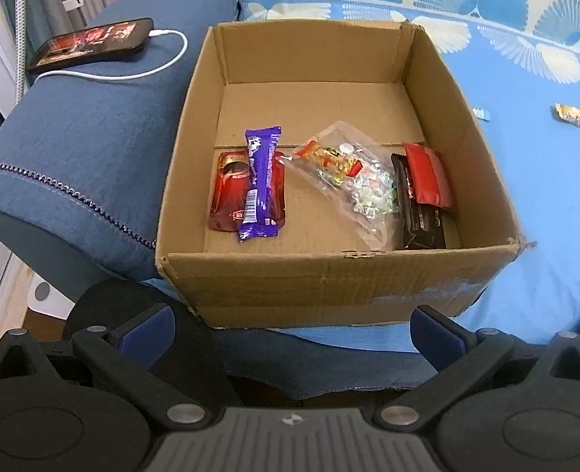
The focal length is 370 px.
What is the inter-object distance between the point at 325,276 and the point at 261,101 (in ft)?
1.020

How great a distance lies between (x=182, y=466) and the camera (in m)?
0.047

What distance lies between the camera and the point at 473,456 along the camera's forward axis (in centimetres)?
4.6

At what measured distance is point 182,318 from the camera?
1.148 ft

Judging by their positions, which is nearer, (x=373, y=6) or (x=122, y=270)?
(x=122, y=270)

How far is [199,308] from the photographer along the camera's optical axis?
316mm

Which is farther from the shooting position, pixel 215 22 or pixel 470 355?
pixel 215 22

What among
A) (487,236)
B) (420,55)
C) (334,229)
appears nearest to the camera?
(487,236)

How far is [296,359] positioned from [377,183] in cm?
20.8

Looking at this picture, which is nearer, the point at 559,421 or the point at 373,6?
the point at 559,421

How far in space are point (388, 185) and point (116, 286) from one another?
0.307 m

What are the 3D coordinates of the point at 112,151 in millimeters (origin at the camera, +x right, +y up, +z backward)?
(-170, 79, -311)

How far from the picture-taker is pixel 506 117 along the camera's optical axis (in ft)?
1.632

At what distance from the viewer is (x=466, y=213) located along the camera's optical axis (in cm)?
34.1

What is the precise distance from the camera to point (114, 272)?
32.1cm

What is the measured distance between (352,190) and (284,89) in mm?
204

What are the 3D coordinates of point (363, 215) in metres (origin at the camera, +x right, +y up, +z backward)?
(0.077, 0.021, -0.375)

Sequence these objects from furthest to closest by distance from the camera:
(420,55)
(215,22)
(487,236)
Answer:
1. (215,22)
2. (420,55)
3. (487,236)

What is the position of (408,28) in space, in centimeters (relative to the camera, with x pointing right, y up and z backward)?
(15.9, 27.7, -41.2)

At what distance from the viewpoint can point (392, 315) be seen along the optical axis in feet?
1.102

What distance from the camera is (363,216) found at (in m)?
0.374

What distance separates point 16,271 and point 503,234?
1.221 meters

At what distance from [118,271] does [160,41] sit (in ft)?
0.908
